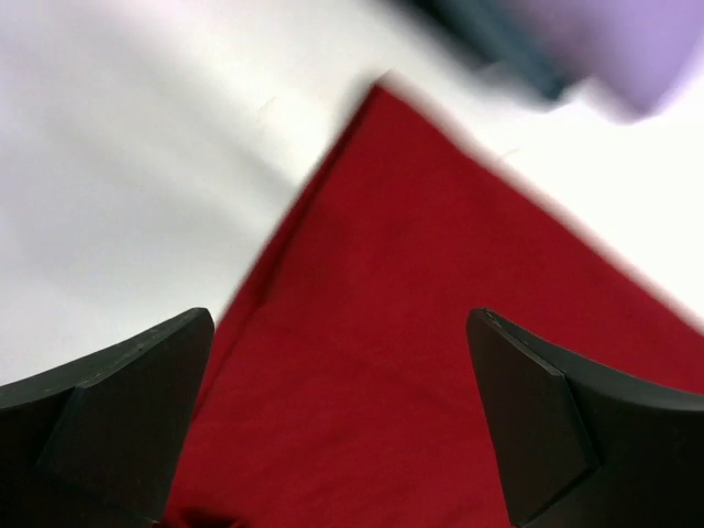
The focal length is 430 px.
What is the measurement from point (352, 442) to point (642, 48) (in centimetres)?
24.8

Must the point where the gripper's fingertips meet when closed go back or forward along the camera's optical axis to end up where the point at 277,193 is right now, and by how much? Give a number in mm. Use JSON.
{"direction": "forward", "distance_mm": 80}

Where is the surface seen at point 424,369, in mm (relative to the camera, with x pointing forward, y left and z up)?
(269, -43, -62)

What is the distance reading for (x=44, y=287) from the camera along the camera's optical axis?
0.696ft

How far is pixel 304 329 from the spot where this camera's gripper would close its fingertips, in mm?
101

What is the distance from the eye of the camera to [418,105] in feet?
0.781

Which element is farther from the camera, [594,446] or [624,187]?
[624,187]

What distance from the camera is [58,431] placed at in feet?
0.245

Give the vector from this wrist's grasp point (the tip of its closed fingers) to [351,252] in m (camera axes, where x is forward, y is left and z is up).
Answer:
(0.095, -0.004, 0.026)

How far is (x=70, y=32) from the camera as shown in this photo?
195mm

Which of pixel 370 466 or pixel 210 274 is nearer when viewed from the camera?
pixel 210 274

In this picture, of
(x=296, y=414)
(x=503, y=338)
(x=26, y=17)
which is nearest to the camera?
(x=503, y=338)

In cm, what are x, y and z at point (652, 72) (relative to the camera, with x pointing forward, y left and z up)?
(17.3, -12.1, 8.1)

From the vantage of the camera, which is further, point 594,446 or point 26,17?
point 26,17

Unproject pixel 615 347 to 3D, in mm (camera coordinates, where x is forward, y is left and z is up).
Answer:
(302, -185, -55)

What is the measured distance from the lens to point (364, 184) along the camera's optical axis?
238 millimetres

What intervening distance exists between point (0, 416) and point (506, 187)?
0.254 meters

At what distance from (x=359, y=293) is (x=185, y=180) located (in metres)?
0.111

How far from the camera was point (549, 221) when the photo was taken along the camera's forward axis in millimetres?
271

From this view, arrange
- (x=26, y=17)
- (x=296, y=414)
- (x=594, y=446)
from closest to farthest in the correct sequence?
(x=594, y=446)
(x=26, y=17)
(x=296, y=414)

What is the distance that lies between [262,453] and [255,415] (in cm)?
2.6

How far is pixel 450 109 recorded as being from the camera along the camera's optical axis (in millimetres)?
243

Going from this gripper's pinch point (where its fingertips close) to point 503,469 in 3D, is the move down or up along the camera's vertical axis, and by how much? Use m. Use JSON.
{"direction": "down", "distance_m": 0.038}

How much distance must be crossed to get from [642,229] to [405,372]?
7.54 inches

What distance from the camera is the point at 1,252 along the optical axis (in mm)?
205

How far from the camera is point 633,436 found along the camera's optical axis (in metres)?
0.061

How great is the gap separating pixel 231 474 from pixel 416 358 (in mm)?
131
